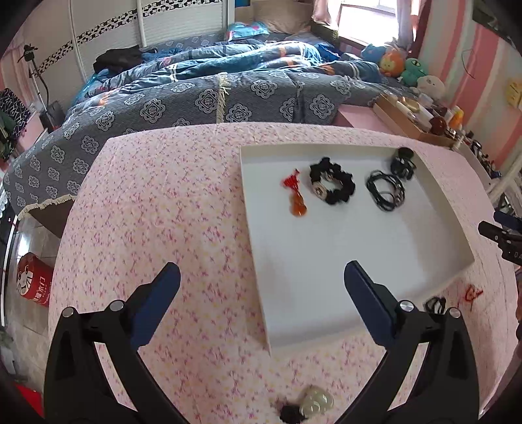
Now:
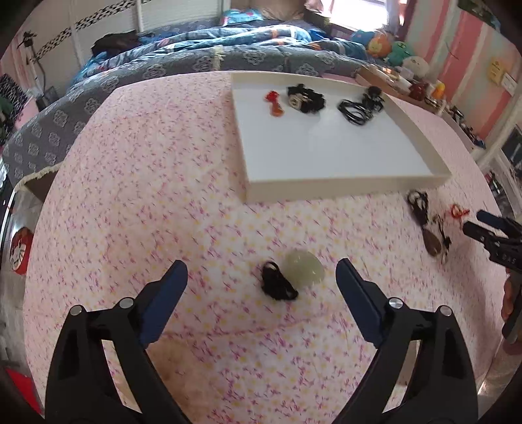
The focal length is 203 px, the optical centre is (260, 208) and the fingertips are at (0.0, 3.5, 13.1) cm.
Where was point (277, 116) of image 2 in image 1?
[298, 216]
